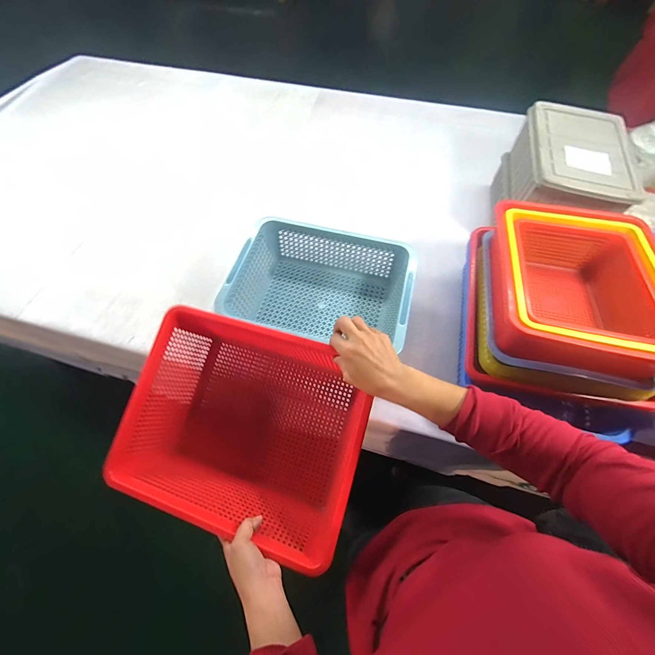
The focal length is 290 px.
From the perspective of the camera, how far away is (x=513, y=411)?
1.047ft

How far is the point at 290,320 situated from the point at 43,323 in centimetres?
63.3

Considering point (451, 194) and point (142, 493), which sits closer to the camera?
point (142, 493)

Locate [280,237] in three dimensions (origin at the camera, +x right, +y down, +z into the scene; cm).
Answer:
(-12.2, -23.2, 75.0)

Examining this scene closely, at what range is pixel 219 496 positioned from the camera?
19.22 inches

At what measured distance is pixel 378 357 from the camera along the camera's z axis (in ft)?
1.25

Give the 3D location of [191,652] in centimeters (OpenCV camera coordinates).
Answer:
(-64.0, 153.6, 137.7)

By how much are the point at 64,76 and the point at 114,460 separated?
65.17 inches

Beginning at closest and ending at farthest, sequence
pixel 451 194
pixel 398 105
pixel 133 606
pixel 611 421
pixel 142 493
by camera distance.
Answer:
pixel 142 493
pixel 611 421
pixel 451 194
pixel 398 105
pixel 133 606

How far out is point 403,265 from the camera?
68.3cm

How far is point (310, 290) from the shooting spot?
76.6 centimetres

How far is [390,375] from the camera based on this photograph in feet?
1.21

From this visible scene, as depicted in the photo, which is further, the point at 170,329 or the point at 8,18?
the point at 8,18

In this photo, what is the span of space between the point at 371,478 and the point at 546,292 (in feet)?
2.68

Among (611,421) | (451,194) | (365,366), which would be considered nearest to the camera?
(365,366)

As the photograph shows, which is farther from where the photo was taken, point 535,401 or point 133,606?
point 133,606

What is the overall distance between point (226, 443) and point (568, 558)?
0.56 metres

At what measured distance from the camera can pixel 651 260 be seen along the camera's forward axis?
515 millimetres

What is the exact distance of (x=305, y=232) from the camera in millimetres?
717

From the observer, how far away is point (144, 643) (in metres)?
1.32

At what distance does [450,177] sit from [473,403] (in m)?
0.93

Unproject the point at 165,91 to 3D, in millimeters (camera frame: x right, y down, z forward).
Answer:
(-696, -1011, 1250)

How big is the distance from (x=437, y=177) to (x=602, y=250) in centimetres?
60.6
